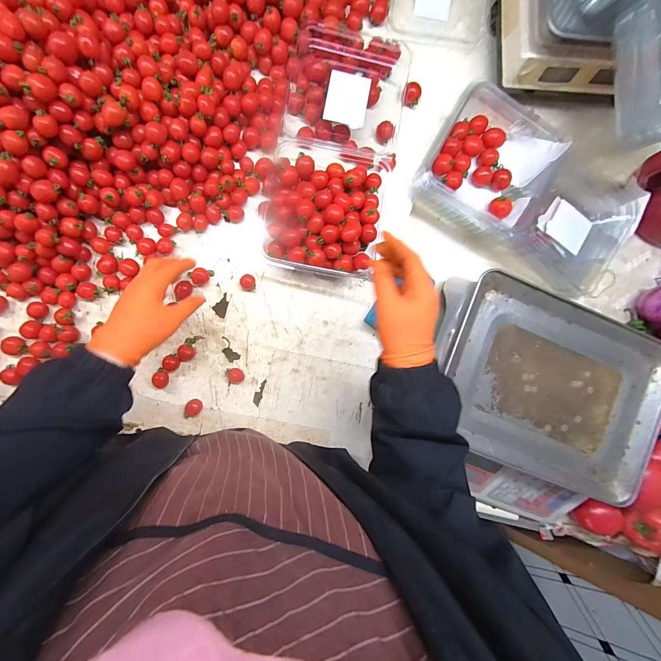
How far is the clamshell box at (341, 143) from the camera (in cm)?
47.7
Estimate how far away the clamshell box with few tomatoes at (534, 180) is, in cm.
51.8
